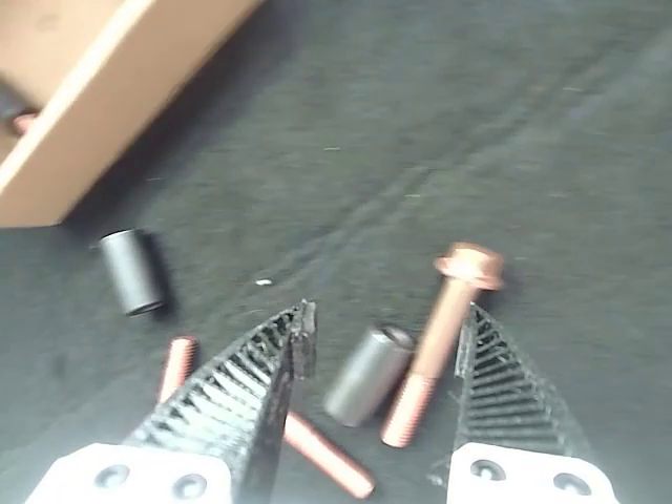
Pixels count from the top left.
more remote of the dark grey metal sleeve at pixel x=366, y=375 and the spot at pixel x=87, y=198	spot at pixel x=87, y=198
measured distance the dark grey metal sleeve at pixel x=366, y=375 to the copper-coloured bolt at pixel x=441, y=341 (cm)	3.1
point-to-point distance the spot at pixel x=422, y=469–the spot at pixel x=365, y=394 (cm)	3.6
